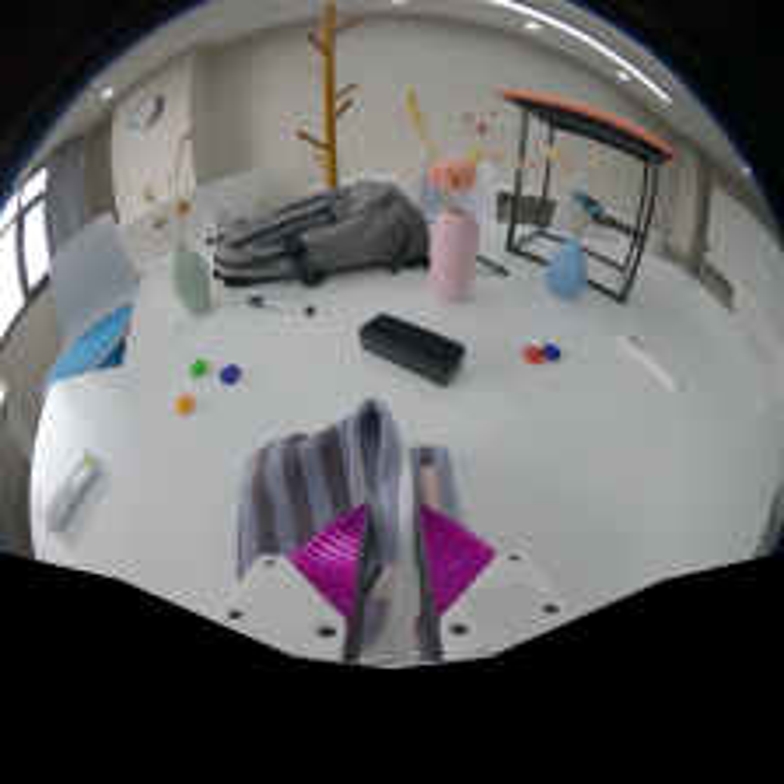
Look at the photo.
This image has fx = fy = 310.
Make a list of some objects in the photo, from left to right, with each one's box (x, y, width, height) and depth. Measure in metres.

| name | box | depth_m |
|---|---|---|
| green vase | [172, 245, 38, 70] | 0.435 |
| small colored ball | [175, 396, 21, 17] | 0.320 |
| gray backpack | [214, 182, 216, 105] | 0.492 |
| small colored ball | [220, 364, 22, 21] | 0.359 |
| blue and white chair | [420, 158, 77, 62] | 1.335 |
| pink vase | [430, 210, 50, 91] | 0.410 |
| small colored ball | [542, 343, 18, 17] | 0.390 |
| blue vase | [546, 238, 42, 60] | 0.489 |

